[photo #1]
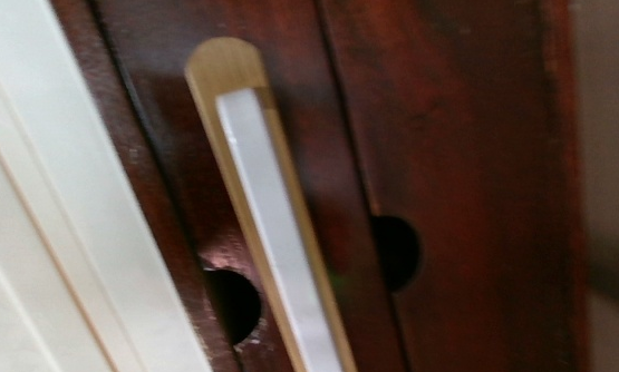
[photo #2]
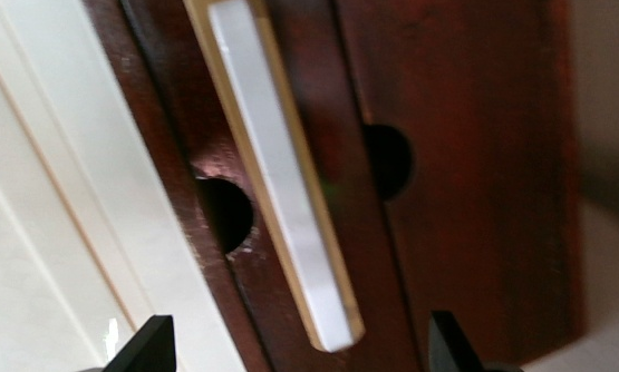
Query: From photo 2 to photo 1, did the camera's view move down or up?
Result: up
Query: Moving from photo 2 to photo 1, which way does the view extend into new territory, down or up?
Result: up
